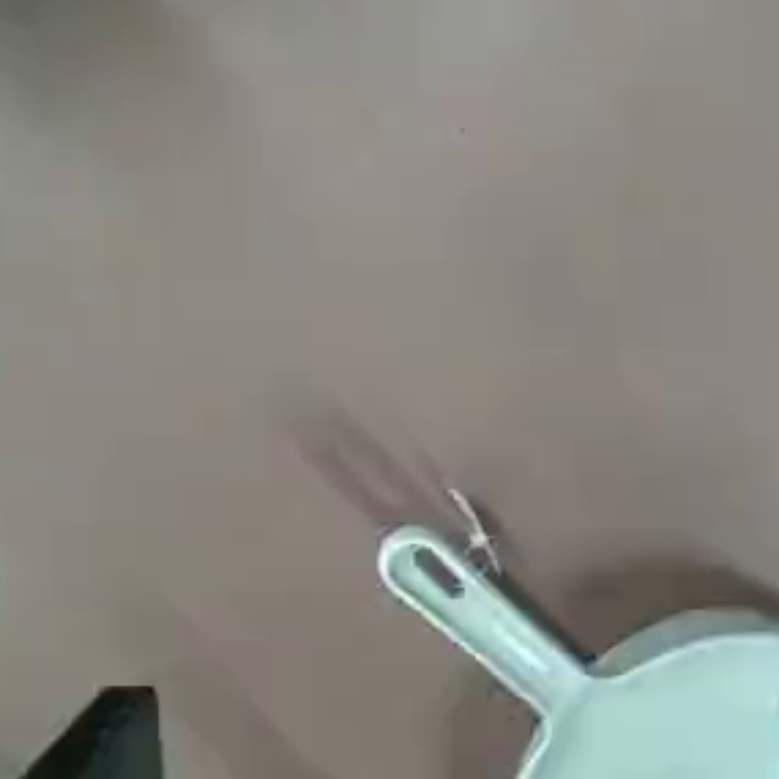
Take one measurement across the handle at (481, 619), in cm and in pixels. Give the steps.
Real size ≈ 12.8 cm
Edge pixels: (384, 539), (573, 696)
Size in the image = √((573 − 384)² + (696 − 539)²) = 246 px
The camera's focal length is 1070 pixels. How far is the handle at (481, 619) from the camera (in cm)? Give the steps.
Depth = focal length × real size / size in the image = 1070 × 12.8 / 246 = 55.7 cm
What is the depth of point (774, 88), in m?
0.535
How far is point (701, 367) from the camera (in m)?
0.554
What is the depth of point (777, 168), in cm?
54.0
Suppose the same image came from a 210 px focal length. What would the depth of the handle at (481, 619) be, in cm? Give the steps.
Depth = focal length × real size / size in the image = 210 × 12.8 / 246 = 10.9 cm
